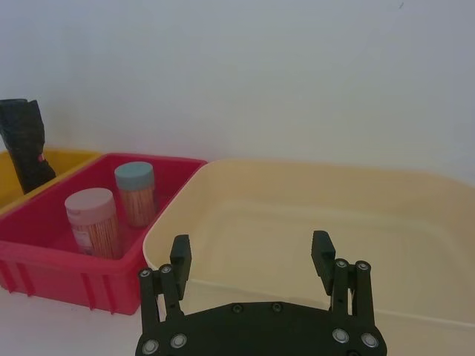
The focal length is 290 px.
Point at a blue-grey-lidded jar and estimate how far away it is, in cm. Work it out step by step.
Pixel: (134, 176)
Edges: (132, 162), (143, 226)
Size in the image = sqrt((143 - 132)**2 + (226 - 162)**2) = 65 px
Actual size ~ 8.8 cm
Distance from the camera = focal length * actual size / size in the image = 290 * 8.8 / 65 = 39.3 cm
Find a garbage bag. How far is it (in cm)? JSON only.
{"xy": [22, 127], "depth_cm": 39.0}
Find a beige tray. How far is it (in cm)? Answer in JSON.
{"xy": [249, 214], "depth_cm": 39.7}
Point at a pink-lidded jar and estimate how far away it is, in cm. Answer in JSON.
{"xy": [90, 207], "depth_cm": 30.4}
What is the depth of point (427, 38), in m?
0.286
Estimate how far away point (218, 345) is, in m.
0.099
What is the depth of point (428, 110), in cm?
31.5
